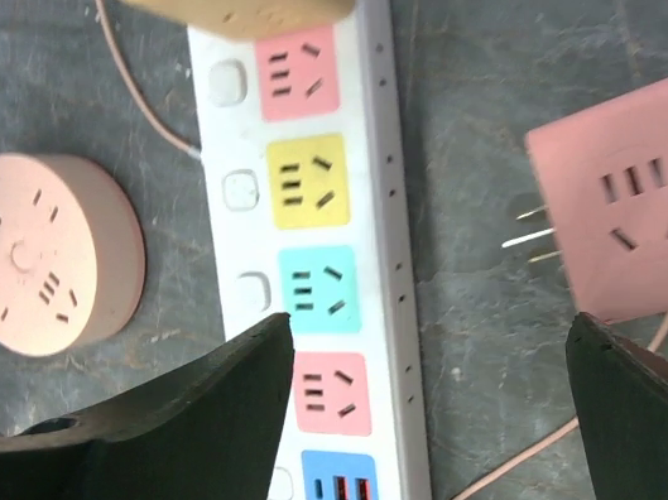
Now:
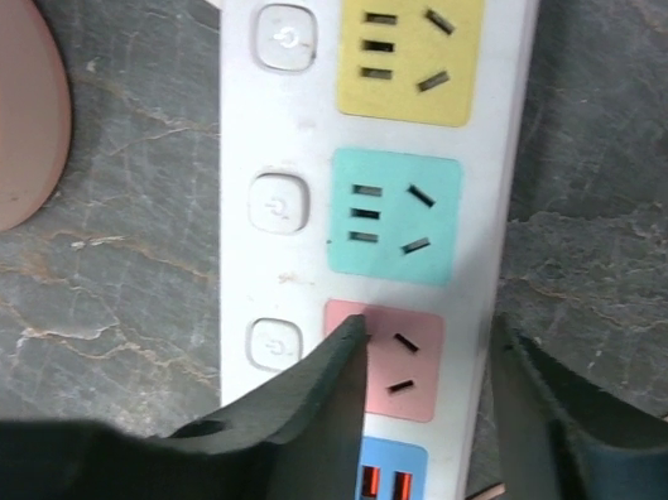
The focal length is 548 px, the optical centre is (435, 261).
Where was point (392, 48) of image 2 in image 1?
[299, 184]
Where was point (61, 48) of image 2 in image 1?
[137, 213]
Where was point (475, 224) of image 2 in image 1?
[367, 285]
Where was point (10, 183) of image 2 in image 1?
[109, 302]
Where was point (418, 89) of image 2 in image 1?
[318, 205]
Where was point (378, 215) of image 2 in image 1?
[310, 290]
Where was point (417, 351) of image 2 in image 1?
[352, 382]
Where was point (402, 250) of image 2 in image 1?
[329, 311]
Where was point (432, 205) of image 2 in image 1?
[341, 277]
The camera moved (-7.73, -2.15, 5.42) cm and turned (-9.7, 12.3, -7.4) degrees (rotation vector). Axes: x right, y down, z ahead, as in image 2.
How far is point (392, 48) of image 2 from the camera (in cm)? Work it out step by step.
Same point in image 1: (299, 184)
Lens distortion: small
Without the rotation = (299, 184) rotated by (9.7, -12.3, 7.4) degrees = (175, 48)
Disparity in x = 175 - 392 = -217 px
Pixels from centre = 175 - 435 = -260 px
Depth = (focal length * move right - pixels from centre * move ahead) / disparity = (548 * (-7.73) - (-260) * 5.42) / (-217) = (-4236.04 - (-1409.2)) / (-217) = -2826.84 / (-217) = 13.0 cm
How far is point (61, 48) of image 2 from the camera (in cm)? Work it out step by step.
Same point in image 1: (137, 213)
Lens distortion: small
Without the rotation = (137, 213) rotated by (9.7, -12.3, 7.4) degrees = (-38, 46)
Disparity in x = -38 - 61 = -99 px
Pixels from centre = -38 - 435 = -473 px
Depth = (focal length * move right - pixels from centre * move ahead) / disparity = (548 * (-7.73) - (-473) * 5.42) / (-99) = (-4236.04 - (-2563.66)) / (-99) = -1672.38 / (-99) = 16.9 cm
